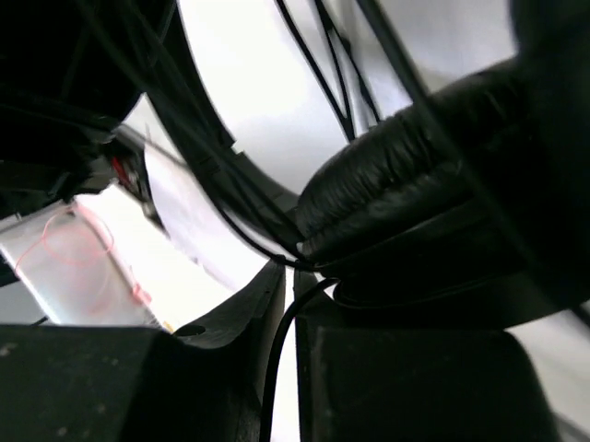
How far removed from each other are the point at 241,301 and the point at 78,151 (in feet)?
0.23

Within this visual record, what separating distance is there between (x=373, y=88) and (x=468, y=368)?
0.565ft

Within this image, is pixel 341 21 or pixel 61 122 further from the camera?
pixel 341 21

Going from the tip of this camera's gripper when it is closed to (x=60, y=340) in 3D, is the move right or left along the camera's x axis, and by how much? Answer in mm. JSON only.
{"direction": "left", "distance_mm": 17}

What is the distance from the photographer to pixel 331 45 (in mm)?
185

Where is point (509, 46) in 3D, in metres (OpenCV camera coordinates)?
(0.078, -0.066, 0.136)

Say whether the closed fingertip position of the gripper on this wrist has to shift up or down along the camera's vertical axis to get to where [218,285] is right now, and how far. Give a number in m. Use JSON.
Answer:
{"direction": "down", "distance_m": 0.065}

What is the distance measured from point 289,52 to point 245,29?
1.42 inches

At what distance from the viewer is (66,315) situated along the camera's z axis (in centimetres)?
68.9

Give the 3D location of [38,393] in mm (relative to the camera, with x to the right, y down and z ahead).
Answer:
(-22, 15, 30)

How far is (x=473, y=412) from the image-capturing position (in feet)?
0.10

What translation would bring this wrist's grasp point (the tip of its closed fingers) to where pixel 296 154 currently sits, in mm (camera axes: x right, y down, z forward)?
(1, -62, 96)

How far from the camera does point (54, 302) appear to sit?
0.67m

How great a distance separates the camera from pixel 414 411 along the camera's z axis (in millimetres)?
29

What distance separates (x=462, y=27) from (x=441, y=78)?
22 mm

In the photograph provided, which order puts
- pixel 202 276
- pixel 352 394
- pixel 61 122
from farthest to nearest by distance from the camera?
pixel 202 276
pixel 61 122
pixel 352 394

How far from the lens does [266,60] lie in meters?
0.22

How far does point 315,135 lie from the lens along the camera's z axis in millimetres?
225

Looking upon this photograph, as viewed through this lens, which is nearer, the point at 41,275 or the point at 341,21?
the point at 341,21

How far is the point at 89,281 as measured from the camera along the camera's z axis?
28.37 inches

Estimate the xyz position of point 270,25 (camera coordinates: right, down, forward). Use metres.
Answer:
(-0.019, -0.110, 0.205)

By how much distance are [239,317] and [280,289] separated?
0.081 feet

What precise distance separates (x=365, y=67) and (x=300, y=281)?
120 millimetres

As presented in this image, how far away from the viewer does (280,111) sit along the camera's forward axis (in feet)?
0.77

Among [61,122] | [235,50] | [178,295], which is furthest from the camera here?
[178,295]

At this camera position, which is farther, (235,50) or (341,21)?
(235,50)

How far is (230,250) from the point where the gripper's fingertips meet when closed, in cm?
23.4
